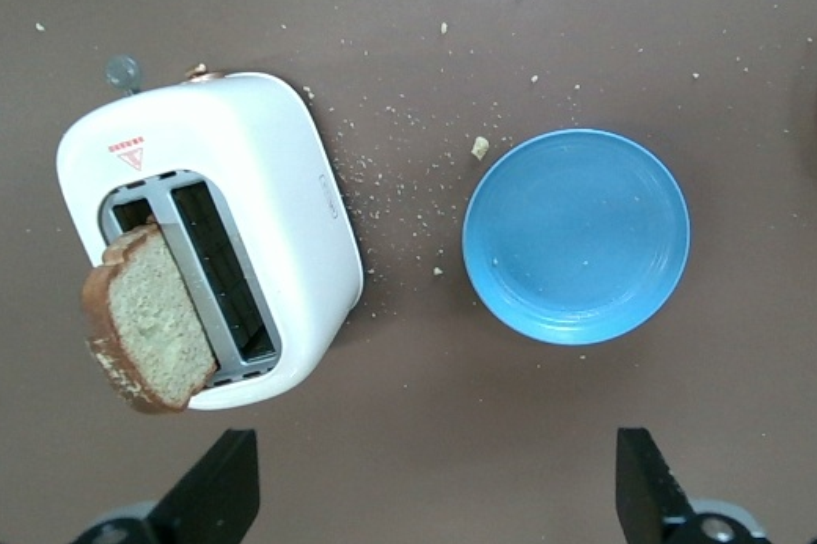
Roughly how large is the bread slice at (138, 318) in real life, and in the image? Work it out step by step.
True span ~ 10.6 cm
Edge pixels: (108, 246), (176, 410)
Span in pixels = sqrt((176 - 108)**2 + (410 - 246)**2) = 178 px
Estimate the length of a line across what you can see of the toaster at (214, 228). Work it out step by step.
True span ~ 21.6 cm
Edge pixels: (161, 89), (279, 394)
Span in pixels = sqrt((279 - 161)**2 + (394 - 89)**2) = 327 px
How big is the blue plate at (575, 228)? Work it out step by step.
True span ~ 19.7 cm
Edge pixels: (462, 236), (688, 236)
Span in pixels = 688 - 462 = 226 px
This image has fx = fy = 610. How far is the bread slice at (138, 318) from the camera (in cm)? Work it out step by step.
Depth = focal length * true span / span in pixels = 610 * 10.6 / 178 = 36.3 cm
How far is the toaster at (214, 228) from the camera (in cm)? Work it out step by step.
Depth = focal length * true span / span in pixels = 610 * 21.6 / 327 = 40.3 cm
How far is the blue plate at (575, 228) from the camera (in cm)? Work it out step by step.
Depth = focal length * true span / span in pixels = 610 * 19.7 / 226 = 53.2 cm
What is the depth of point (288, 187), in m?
0.428
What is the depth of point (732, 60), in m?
0.512
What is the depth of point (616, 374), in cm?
59.0
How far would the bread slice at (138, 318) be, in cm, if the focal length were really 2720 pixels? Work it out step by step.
Depth = focal length * true span / span in pixels = 2720 * 10.6 / 178 = 162.0 cm
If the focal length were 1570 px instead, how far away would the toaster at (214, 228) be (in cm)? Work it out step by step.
Depth = focal length * true span / span in pixels = 1570 * 21.6 / 327 = 103.7 cm
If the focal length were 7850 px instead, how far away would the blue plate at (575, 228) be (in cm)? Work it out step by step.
Depth = focal length * true span / span in pixels = 7850 * 19.7 / 226 = 684.3 cm
